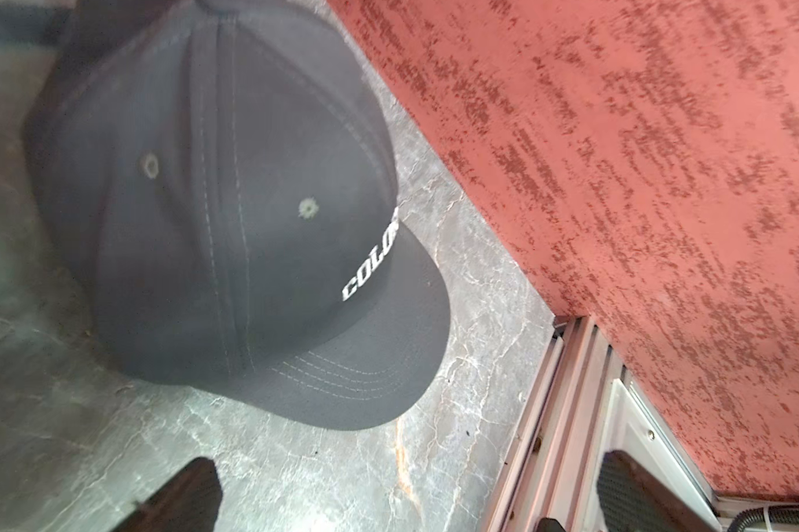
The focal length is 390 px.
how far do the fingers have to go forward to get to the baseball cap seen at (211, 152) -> For the fingertips to be even with the baseball cap seen at (211, 152), the arm must advance 2.8 inches.
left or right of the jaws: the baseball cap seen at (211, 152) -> The side of the gripper that the baseball cap seen at (211, 152) is on is the left.
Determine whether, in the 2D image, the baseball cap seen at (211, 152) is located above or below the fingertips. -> The baseball cap seen at (211, 152) appears above the fingertips in the 2D image.
